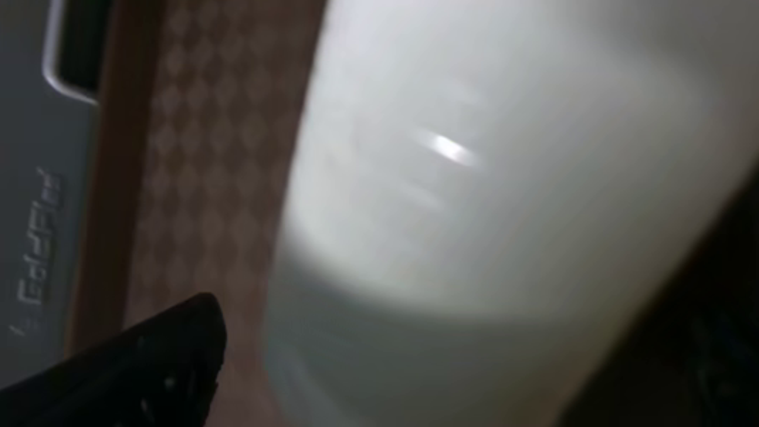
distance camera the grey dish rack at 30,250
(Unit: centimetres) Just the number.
17.2
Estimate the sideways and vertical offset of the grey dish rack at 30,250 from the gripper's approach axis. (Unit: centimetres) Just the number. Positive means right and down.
[-15.7, 2.8]
